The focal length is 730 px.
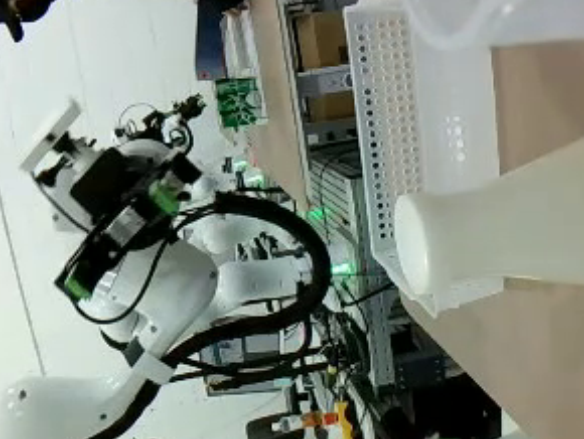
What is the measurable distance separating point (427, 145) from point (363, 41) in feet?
0.45

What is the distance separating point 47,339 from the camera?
13.816 ft

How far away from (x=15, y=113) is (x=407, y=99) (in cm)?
354.5

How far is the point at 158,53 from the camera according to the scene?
13.129 feet

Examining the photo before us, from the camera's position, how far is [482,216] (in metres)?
0.31

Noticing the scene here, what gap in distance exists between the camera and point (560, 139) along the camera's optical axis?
0.52 meters

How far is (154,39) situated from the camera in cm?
397.8

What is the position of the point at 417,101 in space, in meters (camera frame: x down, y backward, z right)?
(-0.132, -0.796, 0.140)

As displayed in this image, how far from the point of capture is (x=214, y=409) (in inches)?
171.10

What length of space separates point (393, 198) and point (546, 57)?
0.33 metres

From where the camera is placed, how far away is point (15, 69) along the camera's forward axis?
3.81 m

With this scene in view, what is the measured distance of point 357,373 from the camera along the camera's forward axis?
216.8 centimetres

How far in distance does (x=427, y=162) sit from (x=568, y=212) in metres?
0.49

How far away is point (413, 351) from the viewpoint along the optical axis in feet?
6.87

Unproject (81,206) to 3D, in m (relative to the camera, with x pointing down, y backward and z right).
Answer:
(-0.013, -0.611, -0.181)

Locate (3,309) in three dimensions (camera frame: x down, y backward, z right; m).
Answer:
(0.520, -4.122, -1.741)

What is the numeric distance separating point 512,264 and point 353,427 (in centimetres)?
189.2
